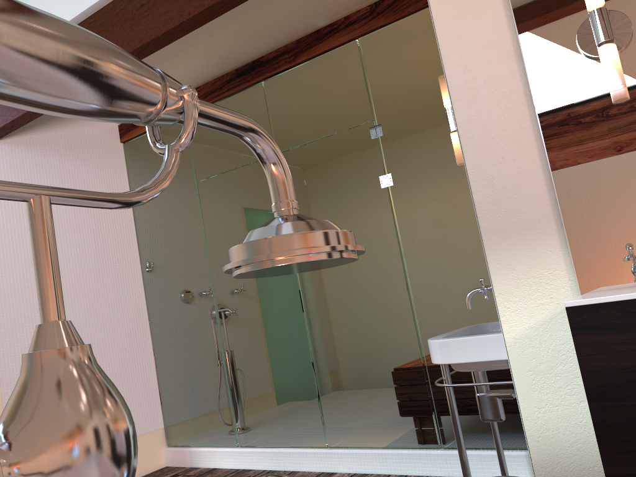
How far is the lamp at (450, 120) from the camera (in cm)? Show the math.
Opposite edges: (440, 75), (461, 165)
Actual size ≈ 32.9 cm
Apparent size = √((461 - 440)² + (165 - 75)²) = 92 px
Focal length ≈ 550 px
Depth = focal length × actual size / apparent size = 550 × 32.9 / 92 = 196.7 cm
